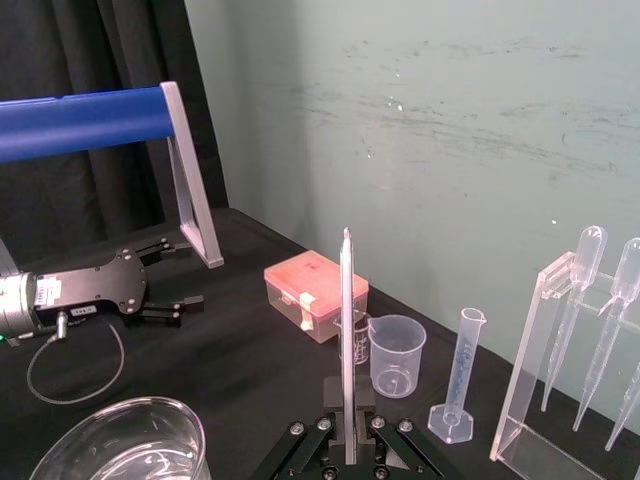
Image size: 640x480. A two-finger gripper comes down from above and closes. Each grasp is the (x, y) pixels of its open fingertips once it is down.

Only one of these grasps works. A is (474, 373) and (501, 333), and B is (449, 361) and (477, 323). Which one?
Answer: B

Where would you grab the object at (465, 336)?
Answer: [[442, 354], [487, 329]]

